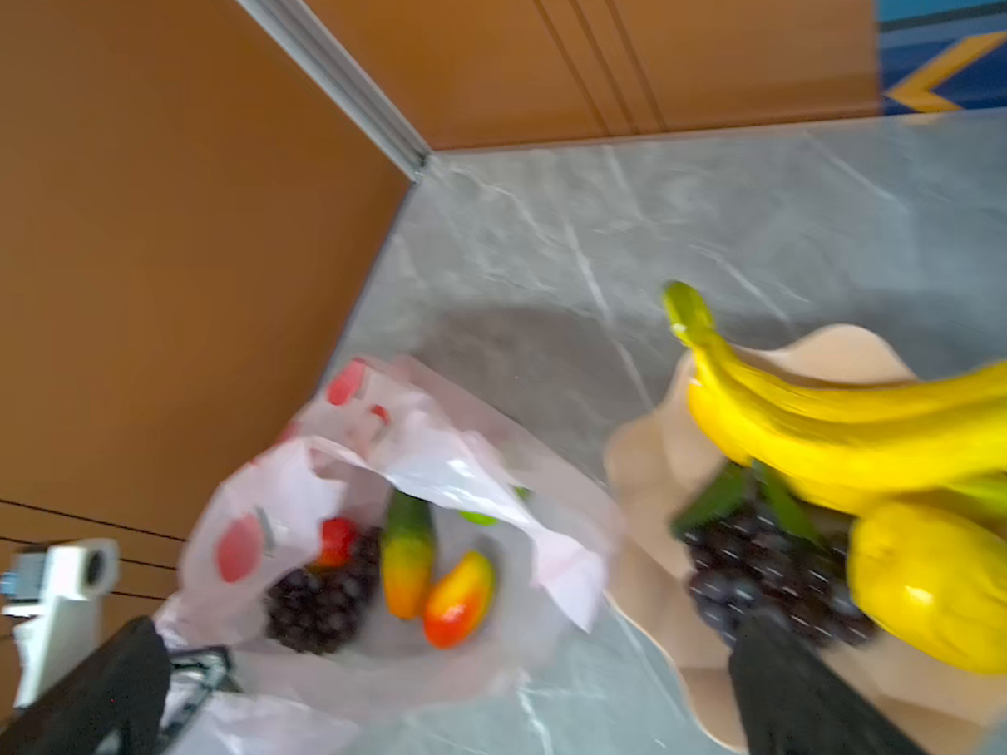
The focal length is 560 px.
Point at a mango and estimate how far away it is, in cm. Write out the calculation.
Location: (461, 599)
Edge pixels: (426, 637), (494, 569)
Span in the image = sqrt((494 - 426)^2 + (637 - 569)^2) = 96 px
Physical span: about 8.1 cm
Distance from the camera = focal length * physical span / span in the image = 560 * 8.1 / 96 = 47.2 cm
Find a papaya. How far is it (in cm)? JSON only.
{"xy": [408, 549], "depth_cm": 54.9}
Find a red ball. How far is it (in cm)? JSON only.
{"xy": [335, 540], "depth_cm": 58.8}
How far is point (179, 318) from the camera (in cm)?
70.2
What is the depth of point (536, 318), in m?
0.625
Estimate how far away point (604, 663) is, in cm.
44.0
